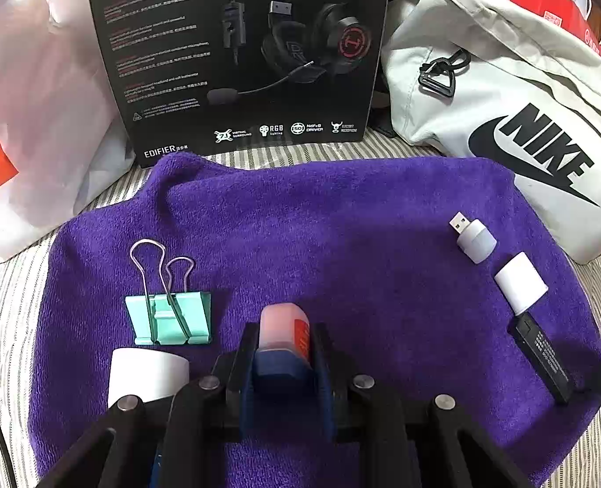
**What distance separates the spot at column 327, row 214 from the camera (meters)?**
0.165m

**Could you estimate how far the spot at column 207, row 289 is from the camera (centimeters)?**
13.8cm

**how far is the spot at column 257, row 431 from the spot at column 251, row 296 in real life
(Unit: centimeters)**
6.8cm

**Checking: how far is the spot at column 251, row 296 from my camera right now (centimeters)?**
13.7cm

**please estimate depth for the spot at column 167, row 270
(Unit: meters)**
0.141m

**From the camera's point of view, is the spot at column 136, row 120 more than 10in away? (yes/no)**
no

